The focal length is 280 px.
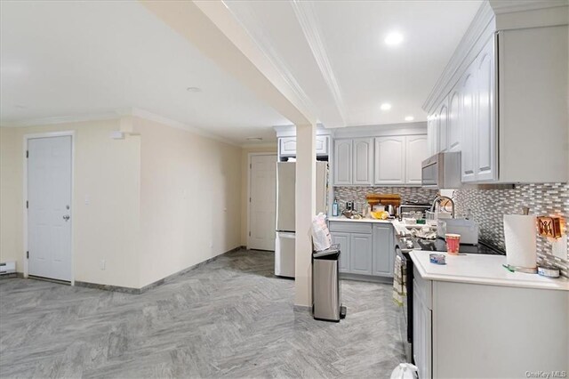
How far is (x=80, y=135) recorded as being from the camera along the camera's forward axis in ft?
13.0

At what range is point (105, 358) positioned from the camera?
2318mm

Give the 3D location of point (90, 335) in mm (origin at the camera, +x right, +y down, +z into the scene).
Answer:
(-1828, 1376, 2656)

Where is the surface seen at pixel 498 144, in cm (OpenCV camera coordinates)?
(114, -24, 150)

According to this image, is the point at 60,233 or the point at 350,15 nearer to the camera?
the point at 350,15

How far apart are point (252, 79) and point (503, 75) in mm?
1448

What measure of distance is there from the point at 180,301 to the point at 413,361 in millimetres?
2634

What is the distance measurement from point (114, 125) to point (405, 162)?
14.0ft

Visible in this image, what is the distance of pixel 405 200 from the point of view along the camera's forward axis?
468 centimetres

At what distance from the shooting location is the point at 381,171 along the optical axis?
15.0 feet

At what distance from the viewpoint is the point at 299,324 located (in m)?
2.90

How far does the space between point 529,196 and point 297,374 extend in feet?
6.60

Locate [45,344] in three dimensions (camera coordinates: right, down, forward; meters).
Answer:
(-2.13, 1.38, 2.51)

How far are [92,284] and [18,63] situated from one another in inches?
112

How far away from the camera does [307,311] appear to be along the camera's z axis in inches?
126

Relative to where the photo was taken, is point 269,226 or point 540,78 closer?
point 540,78

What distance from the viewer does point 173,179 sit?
431 cm

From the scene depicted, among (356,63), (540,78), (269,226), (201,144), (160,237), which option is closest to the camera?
(540,78)

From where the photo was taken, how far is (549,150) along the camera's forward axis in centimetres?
144

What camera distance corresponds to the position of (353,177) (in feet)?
15.4

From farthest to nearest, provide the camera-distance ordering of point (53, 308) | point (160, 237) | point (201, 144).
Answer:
point (201, 144) → point (160, 237) → point (53, 308)

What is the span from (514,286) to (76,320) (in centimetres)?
378

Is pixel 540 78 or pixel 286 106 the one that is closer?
pixel 540 78
